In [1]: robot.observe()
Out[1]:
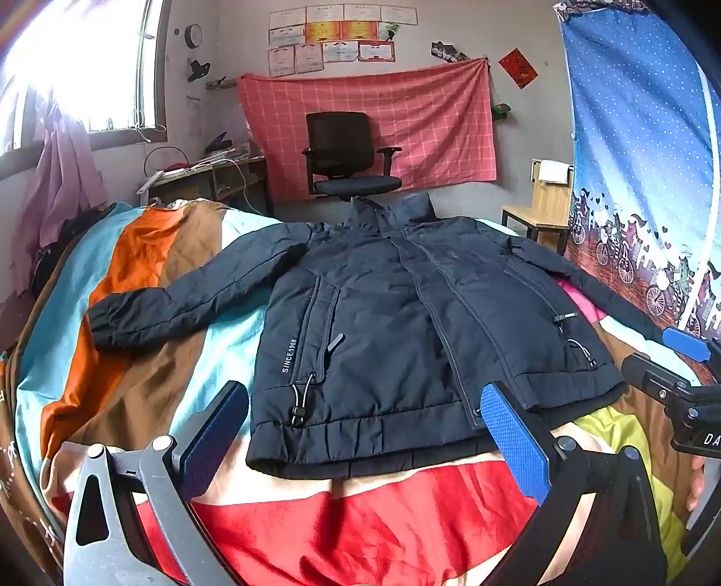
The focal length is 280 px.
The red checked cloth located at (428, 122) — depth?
Close to 1.702 m.

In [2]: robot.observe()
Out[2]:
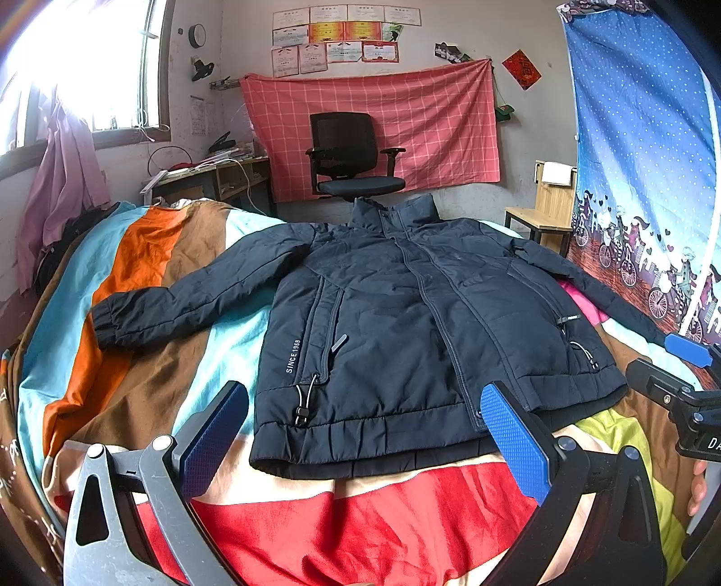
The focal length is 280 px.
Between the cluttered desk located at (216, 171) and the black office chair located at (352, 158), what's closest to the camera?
The cluttered desk is nearer the lens.

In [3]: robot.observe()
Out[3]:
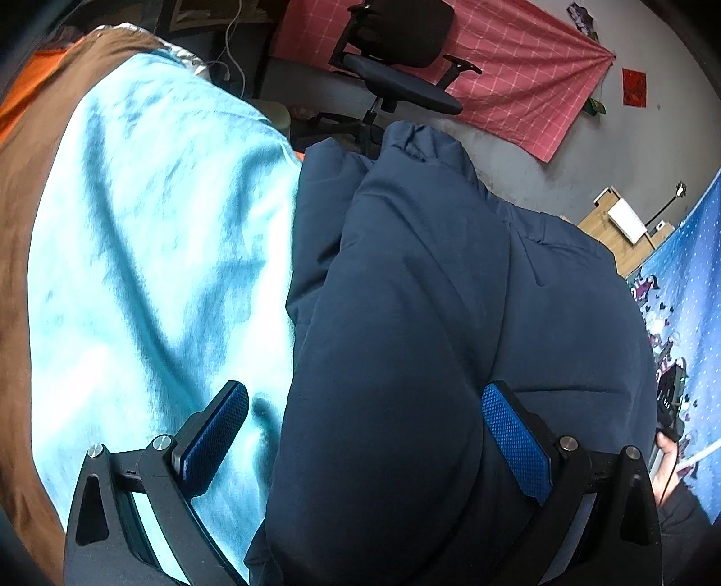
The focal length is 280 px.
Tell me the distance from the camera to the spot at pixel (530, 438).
0.071 m.

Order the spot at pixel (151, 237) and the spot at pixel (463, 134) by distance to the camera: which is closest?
Pretty sure it's the spot at pixel (151, 237).

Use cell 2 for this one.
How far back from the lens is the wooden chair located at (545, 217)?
Its depth is about 1.161 m.

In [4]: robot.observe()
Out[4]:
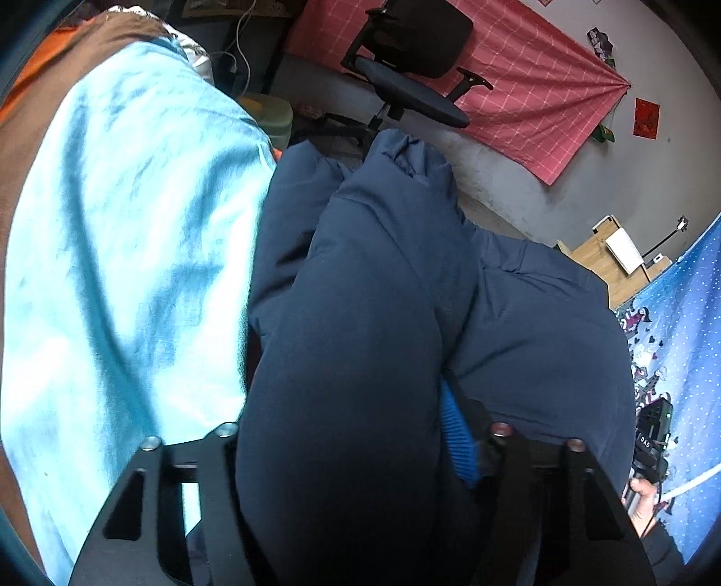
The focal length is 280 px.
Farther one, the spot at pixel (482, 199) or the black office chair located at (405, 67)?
The spot at pixel (482, 199) is the more distant one.

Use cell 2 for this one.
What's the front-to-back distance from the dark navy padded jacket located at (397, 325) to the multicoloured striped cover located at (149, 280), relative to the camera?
It's 0.157 m farther away.

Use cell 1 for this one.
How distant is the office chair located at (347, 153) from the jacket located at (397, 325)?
That's roughly 1.712 m.

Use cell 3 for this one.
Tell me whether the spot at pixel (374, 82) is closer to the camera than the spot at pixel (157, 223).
no

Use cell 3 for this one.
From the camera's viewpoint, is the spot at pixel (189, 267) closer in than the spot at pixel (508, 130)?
yes

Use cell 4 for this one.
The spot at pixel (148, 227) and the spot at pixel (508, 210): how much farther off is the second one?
About 1.636 m.

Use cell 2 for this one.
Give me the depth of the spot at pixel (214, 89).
Approximately 1.279 m.

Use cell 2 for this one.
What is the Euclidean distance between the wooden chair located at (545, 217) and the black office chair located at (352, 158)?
Straight line: 1.252 m.

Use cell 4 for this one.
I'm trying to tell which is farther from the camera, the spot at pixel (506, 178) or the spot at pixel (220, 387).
The spot at pixel (506, 178) is more distant.

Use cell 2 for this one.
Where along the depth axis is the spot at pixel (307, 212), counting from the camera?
It's 1.996 m away.

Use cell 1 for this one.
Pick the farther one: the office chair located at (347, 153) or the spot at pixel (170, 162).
The more distant is the office chair located at (347, 153).

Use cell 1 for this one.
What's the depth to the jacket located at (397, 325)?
Its depth is about 0.274 m.

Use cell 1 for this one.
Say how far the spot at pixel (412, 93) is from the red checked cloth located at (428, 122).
0.255 m

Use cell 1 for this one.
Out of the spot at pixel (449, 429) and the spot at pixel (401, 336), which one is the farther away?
The spot at pixel (401, 336) lies farther out.

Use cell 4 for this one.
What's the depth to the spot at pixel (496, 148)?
That's 1.368 m.

